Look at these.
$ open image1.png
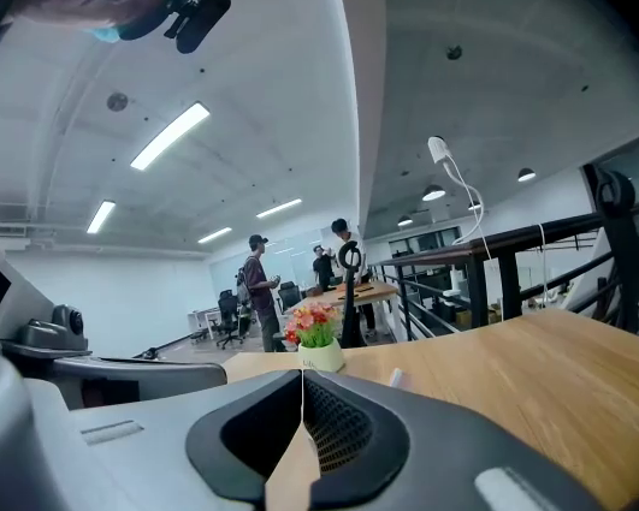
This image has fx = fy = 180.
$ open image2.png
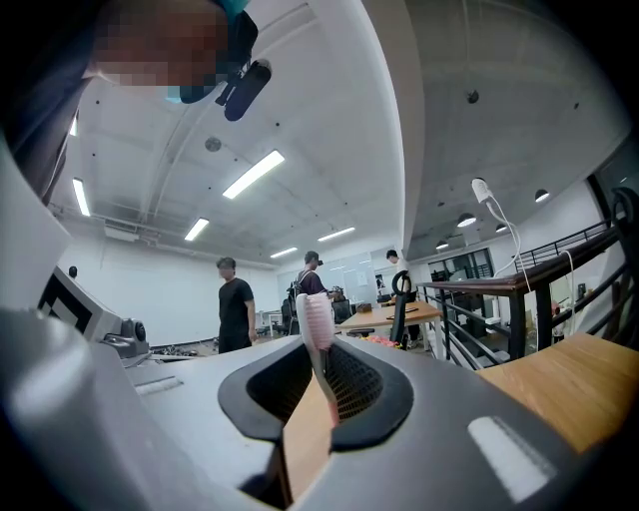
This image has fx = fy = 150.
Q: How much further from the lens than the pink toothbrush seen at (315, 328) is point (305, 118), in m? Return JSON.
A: {"answer_m": 1.68}
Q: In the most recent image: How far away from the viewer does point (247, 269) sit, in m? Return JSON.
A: {"answer_m": 5.65}
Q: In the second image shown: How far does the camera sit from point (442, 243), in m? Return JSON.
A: {"answer_m": 4.68}
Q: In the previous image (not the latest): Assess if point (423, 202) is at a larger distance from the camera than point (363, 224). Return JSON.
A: {"answer": true}
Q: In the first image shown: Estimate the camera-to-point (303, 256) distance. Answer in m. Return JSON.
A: {"answer_m": 5.09}
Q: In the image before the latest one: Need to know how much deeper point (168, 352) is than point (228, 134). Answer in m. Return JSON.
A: {"answer_m": 0.62}
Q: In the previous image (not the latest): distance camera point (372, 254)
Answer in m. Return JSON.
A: {"answer_m": 6.43}
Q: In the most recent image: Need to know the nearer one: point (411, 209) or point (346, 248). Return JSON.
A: {"answer": "point (411, 209)"}
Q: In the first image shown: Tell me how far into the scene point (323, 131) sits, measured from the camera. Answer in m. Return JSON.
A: {"answer_m": 3.11}
